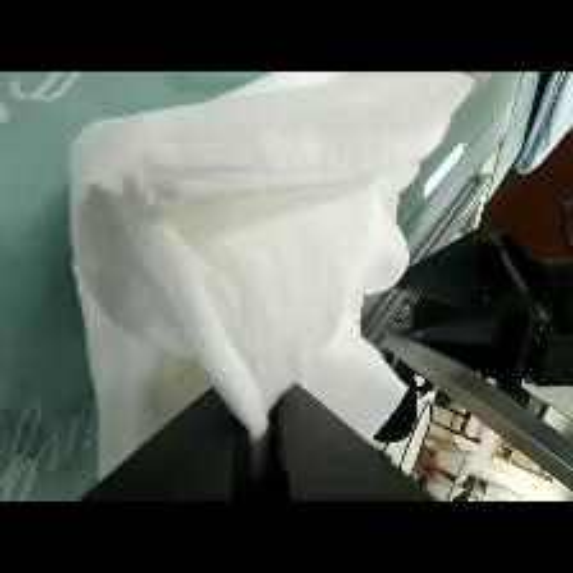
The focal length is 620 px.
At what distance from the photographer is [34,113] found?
0.17 m

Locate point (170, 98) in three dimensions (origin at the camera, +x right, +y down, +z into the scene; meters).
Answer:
(-0.034, -0.069, 0.212)

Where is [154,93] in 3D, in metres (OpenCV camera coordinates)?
(-0.038, -0.068, 0.205)

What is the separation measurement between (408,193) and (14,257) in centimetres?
37.0

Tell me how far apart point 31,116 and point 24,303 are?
0.188ft

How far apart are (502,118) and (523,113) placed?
0.13 m

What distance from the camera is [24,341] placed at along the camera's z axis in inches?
7.75

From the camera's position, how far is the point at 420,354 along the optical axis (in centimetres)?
52.9

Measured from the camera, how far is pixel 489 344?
1.647 ft

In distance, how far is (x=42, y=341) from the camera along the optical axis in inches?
8.03

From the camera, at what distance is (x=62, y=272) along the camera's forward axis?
20.0 centimetres

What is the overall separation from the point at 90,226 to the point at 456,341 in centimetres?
39.7

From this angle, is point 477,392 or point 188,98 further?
point 477,392

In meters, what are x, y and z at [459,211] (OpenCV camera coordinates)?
(0.205, -0.091, 0.655)

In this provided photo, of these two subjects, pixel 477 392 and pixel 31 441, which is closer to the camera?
pixel 31 441

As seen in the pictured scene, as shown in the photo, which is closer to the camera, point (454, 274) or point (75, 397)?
point (75, 397)

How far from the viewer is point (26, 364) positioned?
201mm

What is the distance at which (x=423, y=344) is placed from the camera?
536 millimetres

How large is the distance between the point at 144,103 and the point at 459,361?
0.40 meters

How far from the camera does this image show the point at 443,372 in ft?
1.69
